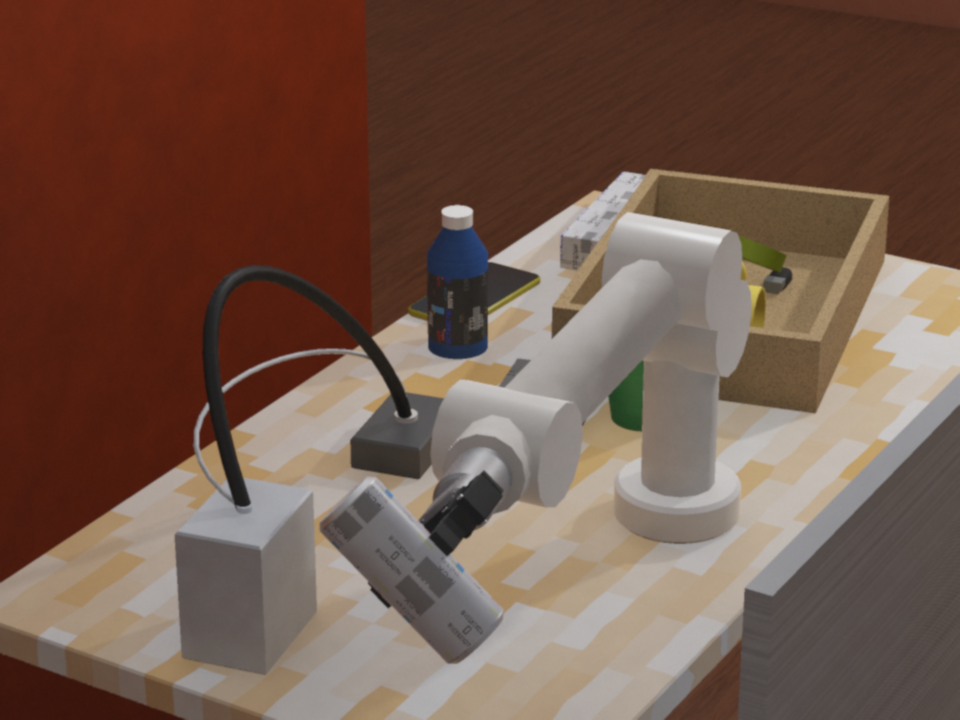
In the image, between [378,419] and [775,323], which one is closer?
[378,419]

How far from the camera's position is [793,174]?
16.939ft

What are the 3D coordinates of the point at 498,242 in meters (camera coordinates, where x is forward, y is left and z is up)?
(4.850, -0.035, 0.221)

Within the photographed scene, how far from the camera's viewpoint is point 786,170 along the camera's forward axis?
5183mm

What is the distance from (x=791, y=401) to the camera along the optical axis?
2438mm

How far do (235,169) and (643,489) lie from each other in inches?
32.87

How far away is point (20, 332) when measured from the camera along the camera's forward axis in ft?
8.567

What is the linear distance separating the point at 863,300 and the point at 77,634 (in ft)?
3.133

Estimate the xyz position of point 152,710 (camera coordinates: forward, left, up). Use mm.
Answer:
(2976, 377, -404)

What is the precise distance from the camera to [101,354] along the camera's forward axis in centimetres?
273.8

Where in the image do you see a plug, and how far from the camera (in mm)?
[777, 281], 2668 mm

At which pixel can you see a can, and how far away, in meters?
(411, 571), 1.736 meters

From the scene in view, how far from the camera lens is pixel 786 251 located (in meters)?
2.778

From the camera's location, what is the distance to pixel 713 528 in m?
2.210

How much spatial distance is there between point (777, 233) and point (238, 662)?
976 millimetres

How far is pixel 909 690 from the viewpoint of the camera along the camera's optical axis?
77.44 inches

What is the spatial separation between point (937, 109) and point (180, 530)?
148.25 inches

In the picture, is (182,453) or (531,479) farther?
(182,453)

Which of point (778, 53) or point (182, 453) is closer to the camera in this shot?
point (182, 453)
